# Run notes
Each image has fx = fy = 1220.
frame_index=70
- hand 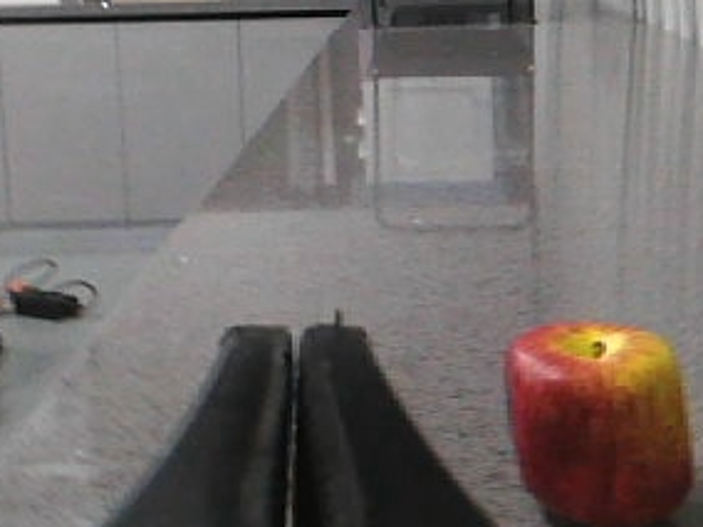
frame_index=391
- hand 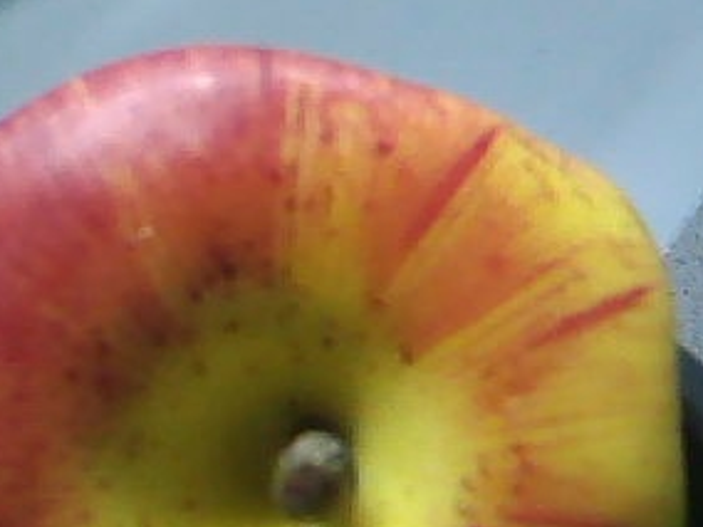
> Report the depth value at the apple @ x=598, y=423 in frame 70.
approx. 17.1 inches
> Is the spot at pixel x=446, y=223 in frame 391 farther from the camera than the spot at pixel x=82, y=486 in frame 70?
no
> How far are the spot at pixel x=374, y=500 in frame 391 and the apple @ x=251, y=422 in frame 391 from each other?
approx. 0.3 inches
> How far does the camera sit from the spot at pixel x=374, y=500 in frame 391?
approx. 2.9 inches
